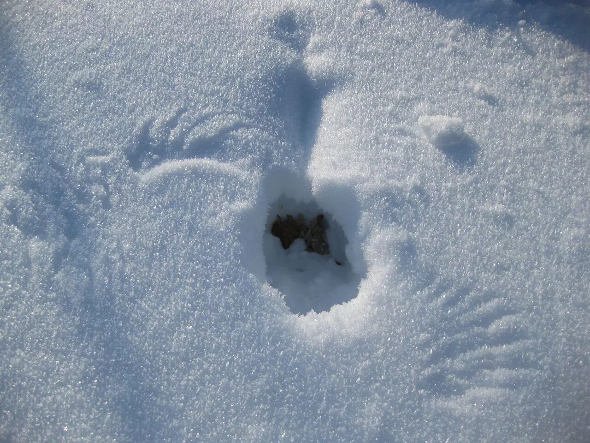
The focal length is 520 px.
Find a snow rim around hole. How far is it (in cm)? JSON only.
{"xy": [301, 265], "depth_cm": 55.6}
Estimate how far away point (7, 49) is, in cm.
56.2
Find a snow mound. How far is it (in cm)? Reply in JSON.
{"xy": [442, 130], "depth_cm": 53.5}
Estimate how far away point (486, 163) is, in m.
0.536
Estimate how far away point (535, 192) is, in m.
0.532
